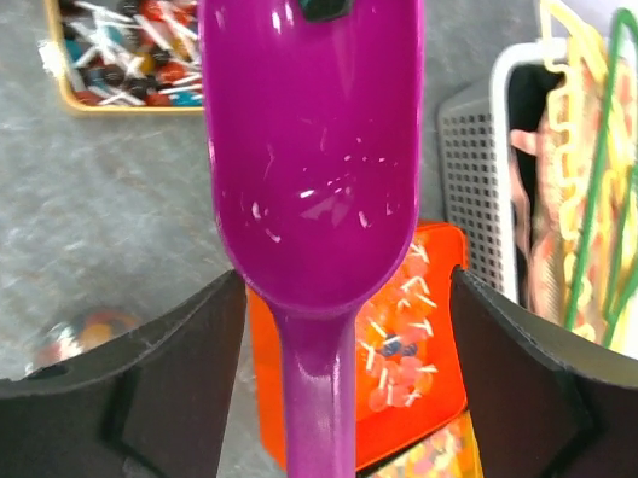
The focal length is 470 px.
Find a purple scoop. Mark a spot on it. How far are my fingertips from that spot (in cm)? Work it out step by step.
Where the fingertips would meet: at (348, 283), depth ≈ 14.9 cm
Purple scoop: at (314, 101), depth ≈ 13.7 cm
Forward = object depth - fingertip depth = 13.7 - 14.9 = -1.2 cm
Right of the fingertips ≈ -1.0 cm
Down from the fingertips ≈ -5.4 cm
Straight-line distance = √(forward² + right² + down²) = √((-1.2)² + (-1.0)² + (-5.4)²) = 5.6 cm
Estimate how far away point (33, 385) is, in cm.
6.6
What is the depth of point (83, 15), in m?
0.28
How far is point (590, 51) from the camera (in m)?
0.40
